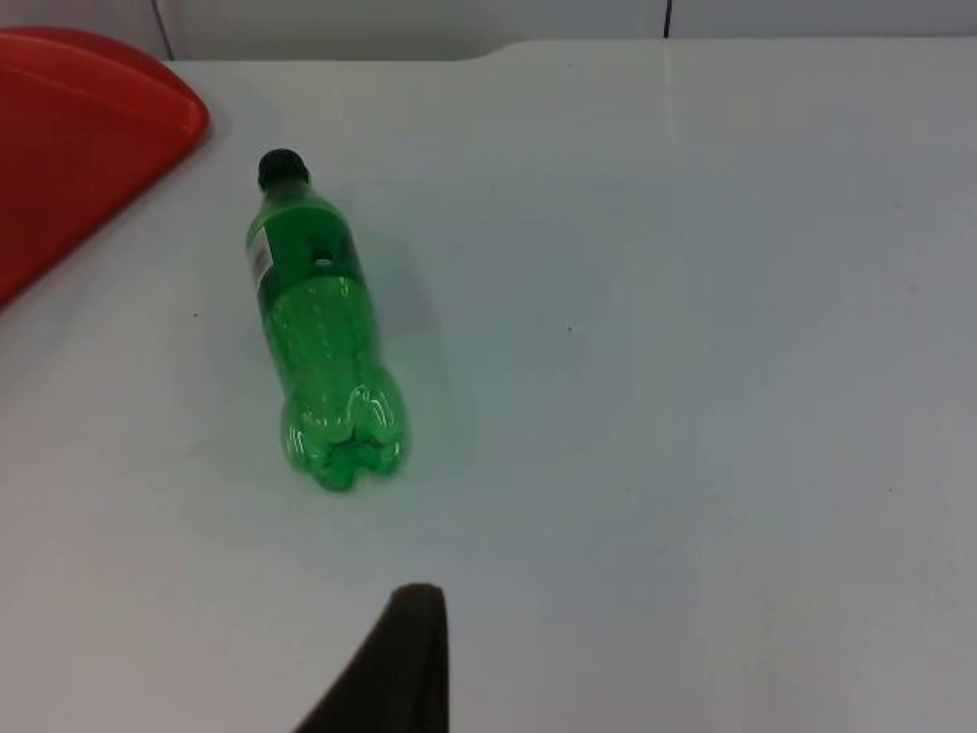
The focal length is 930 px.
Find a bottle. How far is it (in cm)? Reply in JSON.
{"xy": [344, 419], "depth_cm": 43.2}
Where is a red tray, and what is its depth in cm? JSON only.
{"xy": [96, 118], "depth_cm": 67.4}
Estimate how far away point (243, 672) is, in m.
0.406
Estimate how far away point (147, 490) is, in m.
0.470
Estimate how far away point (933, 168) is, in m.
0.610
